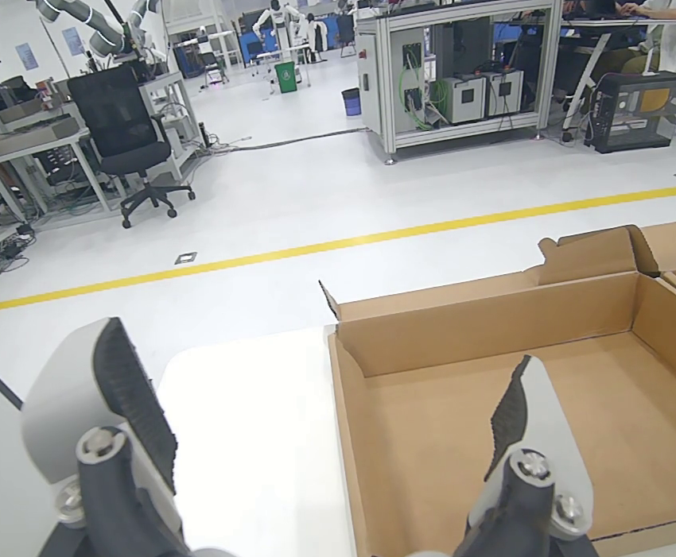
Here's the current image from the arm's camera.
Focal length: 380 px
Query: What's the camera depth reading for pixel [423, 40] (m)?
Result: 2.98m
Query: Taking depth into account, what's the distance between pixel [205, 338] and pixel [423, 40] (m)?
Result: 2.67m
Query: Depth estimate for pixel [450, 313], please. (in m)
Result: 0.39m
